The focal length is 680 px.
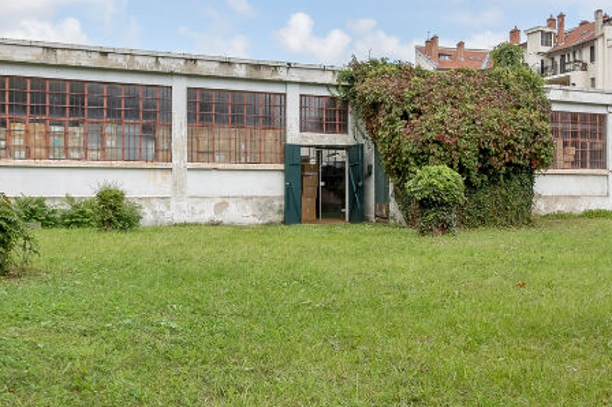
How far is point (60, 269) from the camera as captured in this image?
920 centimetres

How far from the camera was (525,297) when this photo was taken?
654 centimetres

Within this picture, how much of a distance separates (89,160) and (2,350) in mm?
12997

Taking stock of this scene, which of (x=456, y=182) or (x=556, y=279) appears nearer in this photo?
(x=556, y=279)

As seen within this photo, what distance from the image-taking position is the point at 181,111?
18252 mm

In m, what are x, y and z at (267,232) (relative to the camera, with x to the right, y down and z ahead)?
(-0.78, 0.63, 14.96)

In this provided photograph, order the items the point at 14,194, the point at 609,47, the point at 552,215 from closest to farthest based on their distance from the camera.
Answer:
the point at 14,194
the point at 552,215
the point at 609,47

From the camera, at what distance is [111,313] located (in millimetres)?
6313

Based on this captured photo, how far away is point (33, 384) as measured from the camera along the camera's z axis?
14.4 ft

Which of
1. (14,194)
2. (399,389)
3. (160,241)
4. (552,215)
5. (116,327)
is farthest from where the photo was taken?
(552,215)

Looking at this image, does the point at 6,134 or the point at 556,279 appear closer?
the point at 556,279

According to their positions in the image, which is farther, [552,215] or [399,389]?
[552,215]

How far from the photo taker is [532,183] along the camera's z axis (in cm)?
1771

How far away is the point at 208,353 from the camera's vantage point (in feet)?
16.1

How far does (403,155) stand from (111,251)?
779 centimetres

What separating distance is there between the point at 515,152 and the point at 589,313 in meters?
12.0

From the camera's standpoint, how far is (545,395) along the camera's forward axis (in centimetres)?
375

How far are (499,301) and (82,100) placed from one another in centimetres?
1406

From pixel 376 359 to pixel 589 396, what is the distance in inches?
56.1

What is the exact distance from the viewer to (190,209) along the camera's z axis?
1817 centimetres

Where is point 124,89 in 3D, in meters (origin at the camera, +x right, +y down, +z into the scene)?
(-4.53, -2.92, 18.09)

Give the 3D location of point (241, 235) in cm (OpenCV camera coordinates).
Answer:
(-127, 66, 1428)

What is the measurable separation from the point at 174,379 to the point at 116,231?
38.0 ft
